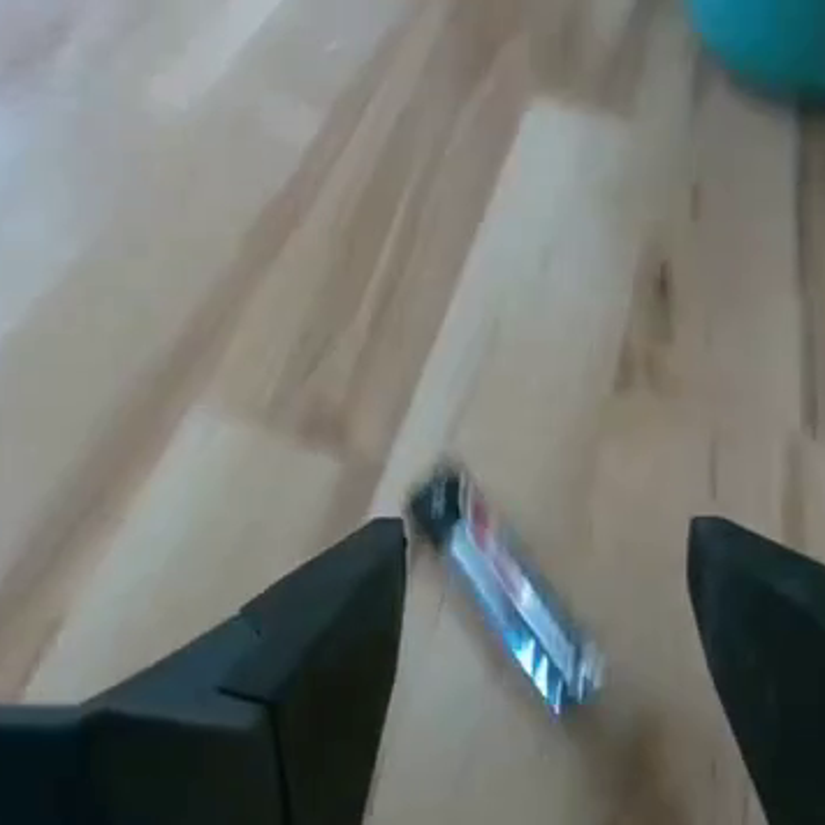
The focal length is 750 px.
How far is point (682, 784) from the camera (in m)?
0.135
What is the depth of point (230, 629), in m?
0.070
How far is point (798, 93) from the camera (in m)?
0.252
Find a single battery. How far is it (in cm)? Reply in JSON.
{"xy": [508, 596], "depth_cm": 14.8}
